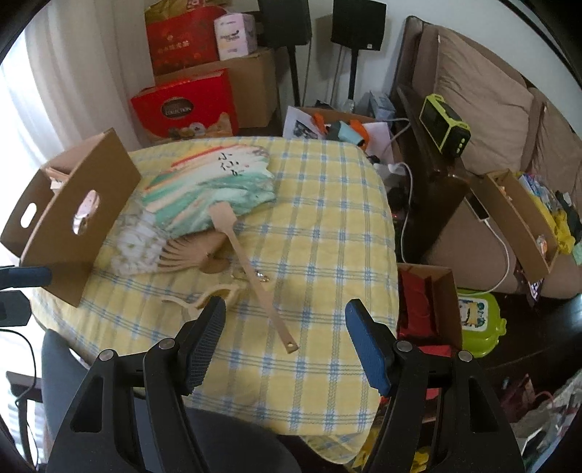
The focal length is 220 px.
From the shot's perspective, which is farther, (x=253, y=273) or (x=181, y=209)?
(x=181, y=209)

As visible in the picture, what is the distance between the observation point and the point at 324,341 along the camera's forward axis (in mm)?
185

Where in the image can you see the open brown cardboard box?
(78, 214)

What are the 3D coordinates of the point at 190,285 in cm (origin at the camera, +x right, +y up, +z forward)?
(-10.0, -4.6, 21.6)

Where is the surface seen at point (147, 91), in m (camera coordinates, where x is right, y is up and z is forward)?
(-0.444, 0.481, 0.489)

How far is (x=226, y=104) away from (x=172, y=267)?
0.534m

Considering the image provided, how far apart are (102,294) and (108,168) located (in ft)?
0.589

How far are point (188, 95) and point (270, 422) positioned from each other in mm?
731

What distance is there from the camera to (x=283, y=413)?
14.9 cm

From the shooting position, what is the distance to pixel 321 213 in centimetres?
26.4

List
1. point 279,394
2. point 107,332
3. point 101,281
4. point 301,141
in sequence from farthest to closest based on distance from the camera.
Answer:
1. point 301,141
2. point 101,281
3. point 107,332
4. point 279,394

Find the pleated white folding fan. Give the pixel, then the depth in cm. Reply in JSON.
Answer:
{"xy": [146, 247], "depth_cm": 23.7}

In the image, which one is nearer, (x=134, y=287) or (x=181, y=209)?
(x=134, y=287)

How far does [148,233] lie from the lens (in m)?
0.248

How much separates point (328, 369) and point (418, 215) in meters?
0.413

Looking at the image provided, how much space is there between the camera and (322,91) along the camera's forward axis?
87.7cm

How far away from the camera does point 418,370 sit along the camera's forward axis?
56 mm

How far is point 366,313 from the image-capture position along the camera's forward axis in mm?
94

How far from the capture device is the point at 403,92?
59.3 centimetres
